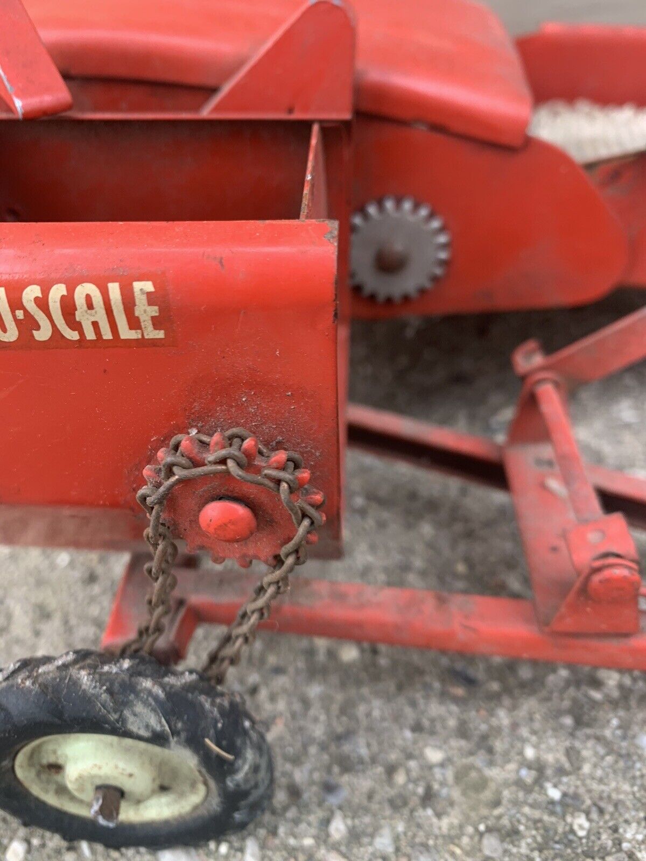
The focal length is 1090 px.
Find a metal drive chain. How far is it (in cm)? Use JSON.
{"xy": [168, 547], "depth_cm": 17.2}
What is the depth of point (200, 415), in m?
0.163
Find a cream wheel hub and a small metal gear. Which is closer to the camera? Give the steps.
Cream wheel hub: pixel (110, 767), depth ~ 18.6 cm
Small metal gear: pixel (397, 249), depth ~ 22.7 cm
Compare the depths: 18.6 < 22.7
Closer: cream wheel hub
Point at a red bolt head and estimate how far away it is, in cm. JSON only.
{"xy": [227, 520], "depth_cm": 16.3}
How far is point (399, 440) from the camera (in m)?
0.263
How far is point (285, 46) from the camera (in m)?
0.195
